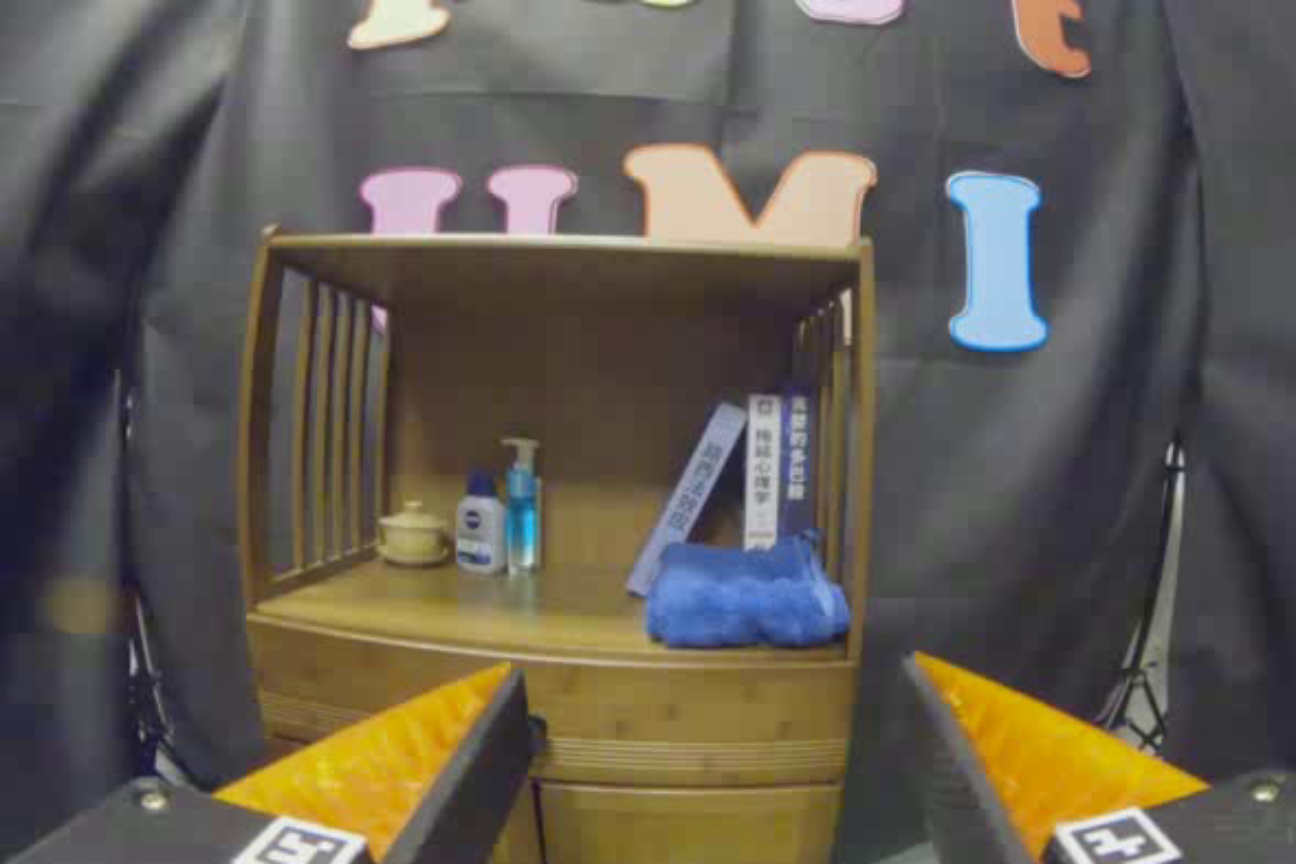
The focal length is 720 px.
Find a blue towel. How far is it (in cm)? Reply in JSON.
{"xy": [738, 596], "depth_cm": 57.2}
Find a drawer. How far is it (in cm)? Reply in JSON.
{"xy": [718, 724], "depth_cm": 54.1}
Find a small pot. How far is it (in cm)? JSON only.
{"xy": [414, 541], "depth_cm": 79.3}
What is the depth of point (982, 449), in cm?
99.0
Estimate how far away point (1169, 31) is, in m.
1.08
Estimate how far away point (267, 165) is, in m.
0.86
